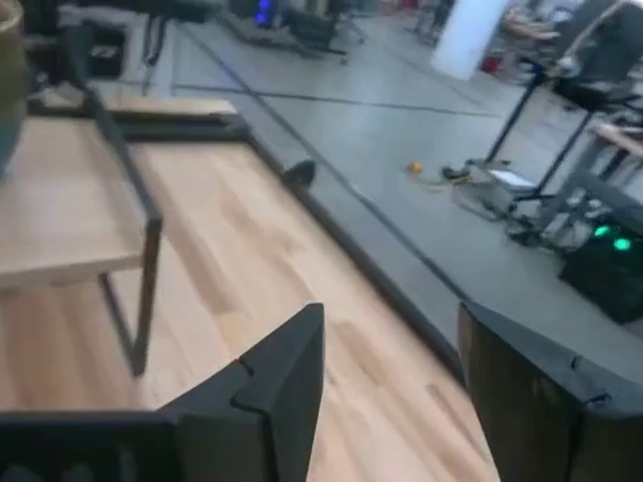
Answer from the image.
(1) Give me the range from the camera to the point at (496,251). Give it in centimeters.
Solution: 230.5cm
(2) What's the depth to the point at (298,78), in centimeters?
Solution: 351.7cm
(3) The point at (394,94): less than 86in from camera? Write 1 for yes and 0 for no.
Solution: 0
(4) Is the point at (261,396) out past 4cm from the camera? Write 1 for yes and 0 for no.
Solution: 1
